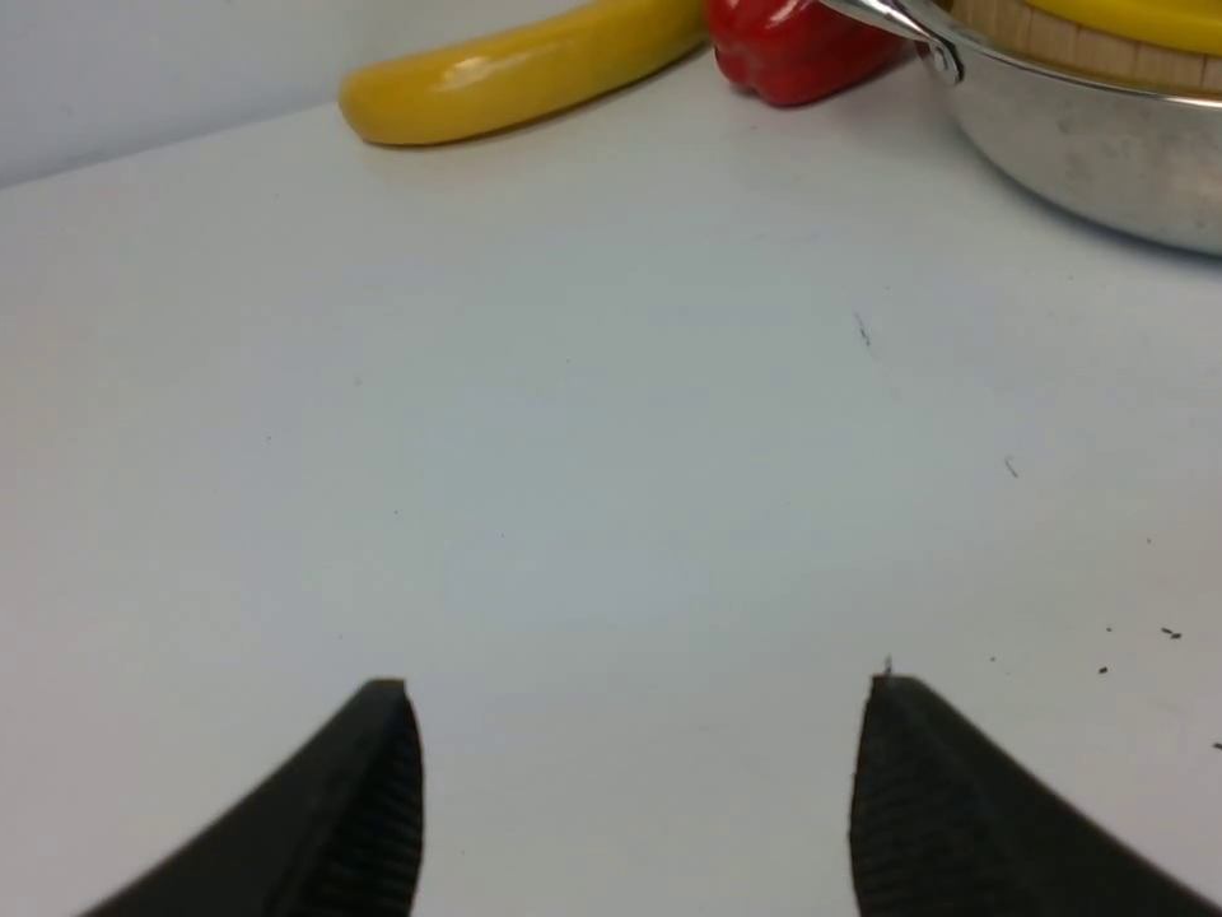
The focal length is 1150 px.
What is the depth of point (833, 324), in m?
0.37
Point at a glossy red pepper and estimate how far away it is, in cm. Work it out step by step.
Position in the image: (796, 52)
Endpoints: (716, 52), (899, 52)
Size in the image = 899 − 716 = 183 px
Physical size ≈ 7.3 cm
Distance = focal length × physical size ÷ size in the image = 1150 × 7.3 ÷ 183 = 45.9 cm
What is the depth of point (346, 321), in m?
0.41
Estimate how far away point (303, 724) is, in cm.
29.3
